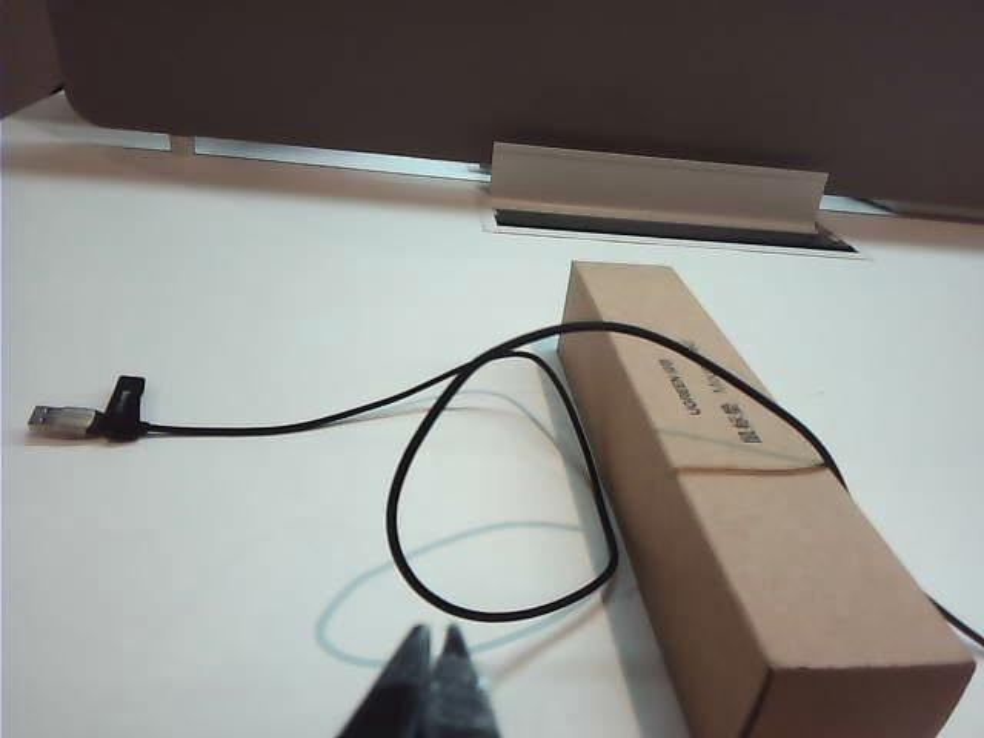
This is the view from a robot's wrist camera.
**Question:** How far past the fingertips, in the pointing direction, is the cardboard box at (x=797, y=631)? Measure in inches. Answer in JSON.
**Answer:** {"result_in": 3.1}

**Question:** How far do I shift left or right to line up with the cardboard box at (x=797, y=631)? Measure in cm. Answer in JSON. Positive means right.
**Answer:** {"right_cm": 9.4}

